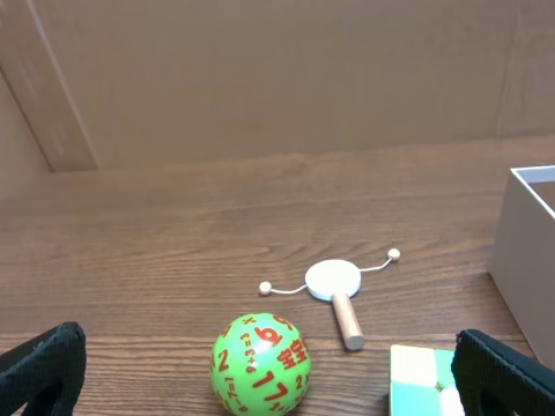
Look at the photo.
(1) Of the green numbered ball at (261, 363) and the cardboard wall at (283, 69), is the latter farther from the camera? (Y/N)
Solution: Y.
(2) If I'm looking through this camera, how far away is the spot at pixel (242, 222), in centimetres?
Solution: 46.1 centimetres.
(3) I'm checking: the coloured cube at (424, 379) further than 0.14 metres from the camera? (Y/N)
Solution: Y.
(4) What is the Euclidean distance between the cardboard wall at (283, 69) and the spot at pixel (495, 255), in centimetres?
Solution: 37.5 centimetres.
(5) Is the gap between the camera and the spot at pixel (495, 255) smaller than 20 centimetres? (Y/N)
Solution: N.
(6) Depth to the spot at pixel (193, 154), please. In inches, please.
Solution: 24.9 inches.
